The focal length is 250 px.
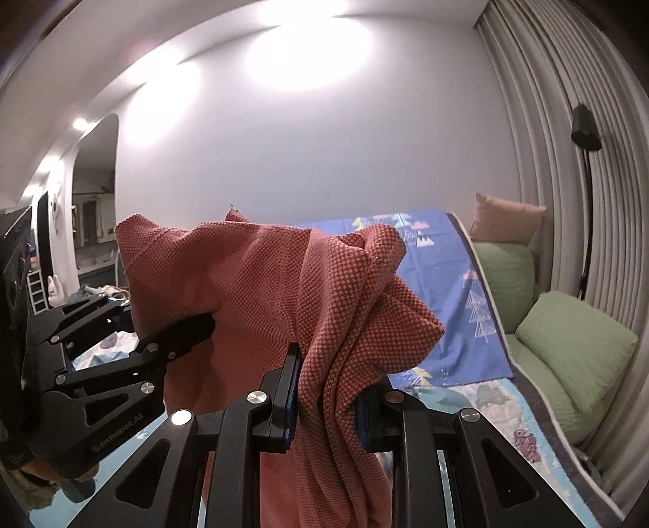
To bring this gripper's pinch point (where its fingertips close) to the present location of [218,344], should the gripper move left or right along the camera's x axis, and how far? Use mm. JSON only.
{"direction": "left", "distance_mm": 68}

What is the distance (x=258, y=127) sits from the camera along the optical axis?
1.138m

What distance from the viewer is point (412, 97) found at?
3.382 ft

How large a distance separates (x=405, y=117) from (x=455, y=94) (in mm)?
402

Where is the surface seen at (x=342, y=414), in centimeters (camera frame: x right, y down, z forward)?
(0.5, 4.7, 8.4)

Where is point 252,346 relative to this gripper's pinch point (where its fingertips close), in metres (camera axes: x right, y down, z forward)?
(-0.045, -0.001, 0.007)

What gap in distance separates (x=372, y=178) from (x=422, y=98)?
60.3cm

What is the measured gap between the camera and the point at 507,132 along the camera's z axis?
3.261 ft

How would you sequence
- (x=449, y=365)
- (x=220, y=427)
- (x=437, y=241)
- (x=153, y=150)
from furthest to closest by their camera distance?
(x=153, y=150) → (x=437, y=241) → (x=449, y=365) → (x=220, y=427)

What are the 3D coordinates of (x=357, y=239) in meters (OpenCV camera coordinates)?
(0.013, -0.019, 0.105)

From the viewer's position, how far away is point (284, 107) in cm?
110.1

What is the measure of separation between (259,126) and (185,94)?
68.4 cm

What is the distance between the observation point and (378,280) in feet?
0.287

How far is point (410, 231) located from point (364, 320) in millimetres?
1106

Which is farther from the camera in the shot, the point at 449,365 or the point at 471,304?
the point at 471,304

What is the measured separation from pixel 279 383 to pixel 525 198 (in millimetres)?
1607

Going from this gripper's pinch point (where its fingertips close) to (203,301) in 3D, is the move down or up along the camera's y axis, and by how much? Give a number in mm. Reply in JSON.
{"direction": "up", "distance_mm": 27}

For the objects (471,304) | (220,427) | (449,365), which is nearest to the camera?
(220,427)

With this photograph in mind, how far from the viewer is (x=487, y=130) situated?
101.6 centimetres

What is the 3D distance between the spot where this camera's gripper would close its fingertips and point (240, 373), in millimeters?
56

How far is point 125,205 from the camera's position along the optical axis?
131.0 cm

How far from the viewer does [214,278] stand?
0.140m

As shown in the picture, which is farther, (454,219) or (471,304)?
(454,219)

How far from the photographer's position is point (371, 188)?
3.873ft

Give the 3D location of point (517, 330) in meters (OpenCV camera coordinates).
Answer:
(0.841, 0.197, 0.859)

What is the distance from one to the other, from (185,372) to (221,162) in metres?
1.402

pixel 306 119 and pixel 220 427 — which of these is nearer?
pixel 220 427
